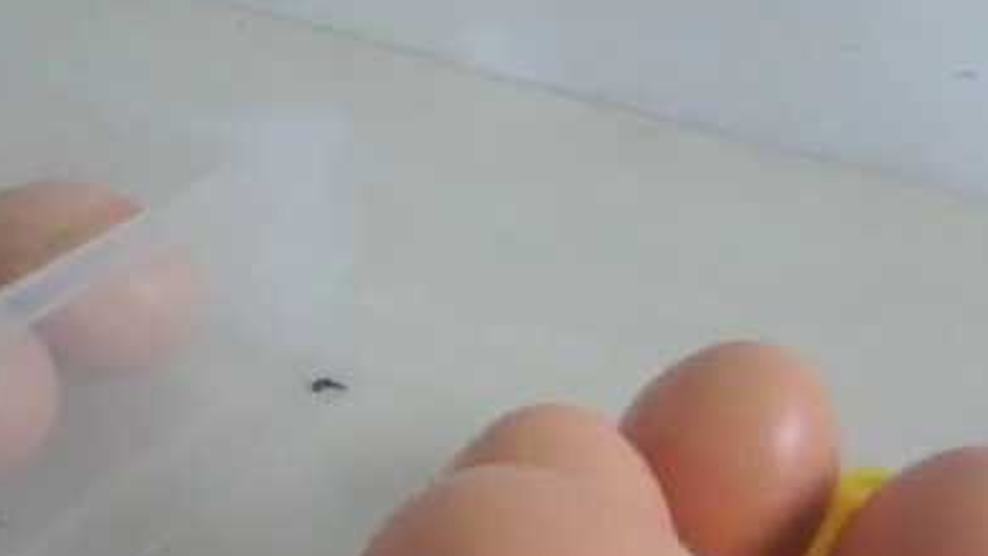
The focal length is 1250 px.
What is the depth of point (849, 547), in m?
0.213
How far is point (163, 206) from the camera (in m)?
0.239
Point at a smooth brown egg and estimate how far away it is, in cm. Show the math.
Location: (735, 427)
Edge pixels: (694, 353), (802, 555)
Size in pixels = √((802 - 694)² + (555 - 353)²) = 229 px
True size ≈ 4.1 cm
Distance = focal length × true size / size in pixels = 1250 × 4.1 / 229 = 22.4 cm
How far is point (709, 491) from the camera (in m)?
0.214
